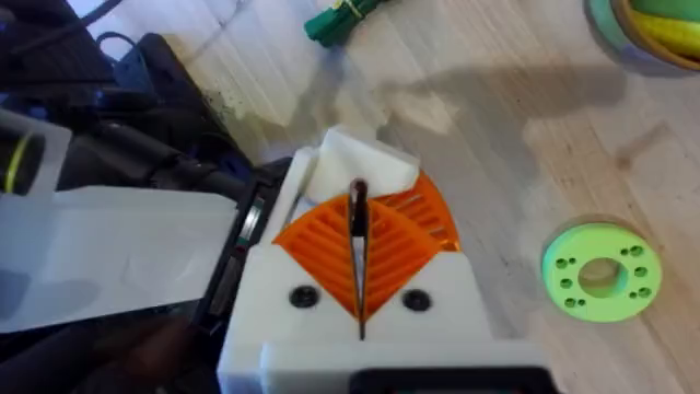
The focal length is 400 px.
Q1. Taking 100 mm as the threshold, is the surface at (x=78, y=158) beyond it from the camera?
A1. Yes

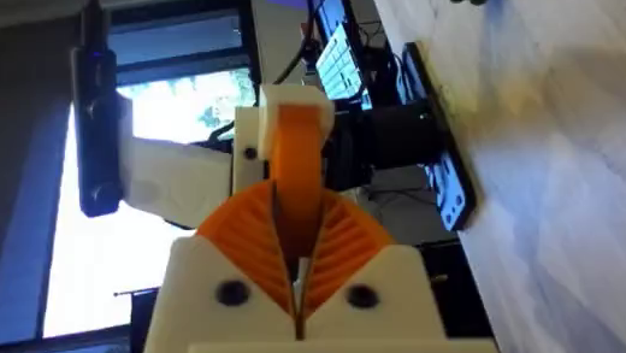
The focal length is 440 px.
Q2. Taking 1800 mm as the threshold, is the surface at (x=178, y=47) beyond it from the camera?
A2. Yes

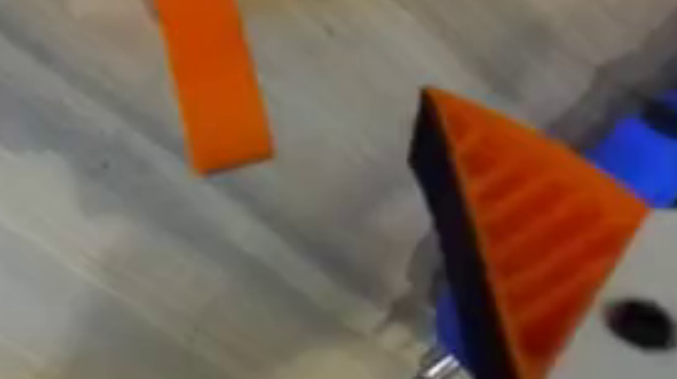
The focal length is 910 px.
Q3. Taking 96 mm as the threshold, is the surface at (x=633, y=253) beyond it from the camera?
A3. Yes

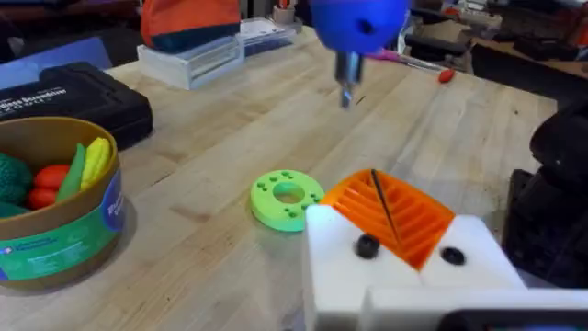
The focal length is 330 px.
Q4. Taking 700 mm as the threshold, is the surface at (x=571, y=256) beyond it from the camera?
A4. No

